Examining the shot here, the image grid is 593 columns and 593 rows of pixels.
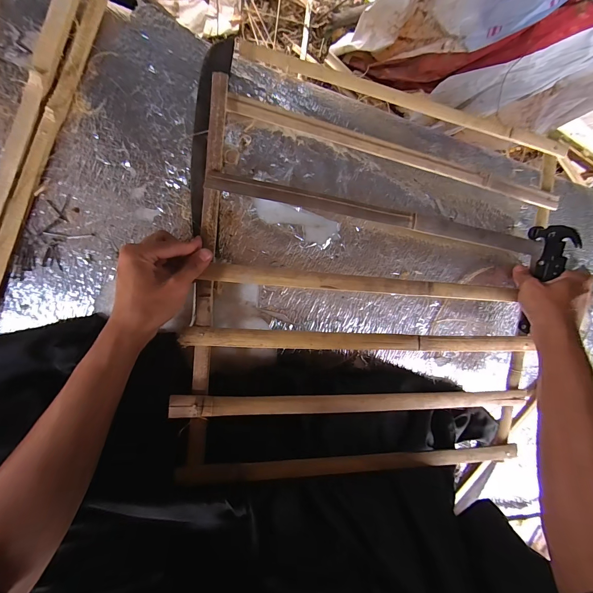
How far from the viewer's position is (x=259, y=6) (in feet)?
3.307

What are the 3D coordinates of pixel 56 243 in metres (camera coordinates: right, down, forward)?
(-0.304, -0.067, 0.374)

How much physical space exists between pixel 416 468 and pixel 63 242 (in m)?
0.556

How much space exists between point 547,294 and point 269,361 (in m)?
0.388

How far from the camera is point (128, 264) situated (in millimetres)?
305

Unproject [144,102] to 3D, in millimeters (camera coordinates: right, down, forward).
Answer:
(-195, -249, 380)

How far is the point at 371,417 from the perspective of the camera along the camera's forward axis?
0.411m

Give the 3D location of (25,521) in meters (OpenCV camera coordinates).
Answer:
(-0.237, 0.197, 0.258)

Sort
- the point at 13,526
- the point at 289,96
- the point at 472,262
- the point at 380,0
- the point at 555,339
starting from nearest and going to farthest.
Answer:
the point at 13,526 < the point at 555,339 < the point at 289,96 < the point at 472,262 < the point at 380,0

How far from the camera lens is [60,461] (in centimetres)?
27.0

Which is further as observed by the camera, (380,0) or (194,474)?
(380,0)

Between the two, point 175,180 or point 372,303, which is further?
point 372,303

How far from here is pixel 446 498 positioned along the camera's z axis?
1.319ft

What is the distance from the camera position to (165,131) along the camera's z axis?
1.260 ft

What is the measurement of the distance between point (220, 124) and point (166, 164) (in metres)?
0.088

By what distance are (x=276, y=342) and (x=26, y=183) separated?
14.19 inches

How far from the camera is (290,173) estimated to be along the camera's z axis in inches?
16.13

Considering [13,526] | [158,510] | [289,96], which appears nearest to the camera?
[13,526]

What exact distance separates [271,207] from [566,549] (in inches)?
19.46

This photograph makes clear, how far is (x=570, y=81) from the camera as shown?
0.755 meters

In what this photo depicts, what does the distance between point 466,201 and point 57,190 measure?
1.893 feet

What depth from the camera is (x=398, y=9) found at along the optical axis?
0.757 m

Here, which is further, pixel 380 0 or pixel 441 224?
pixel 380 0
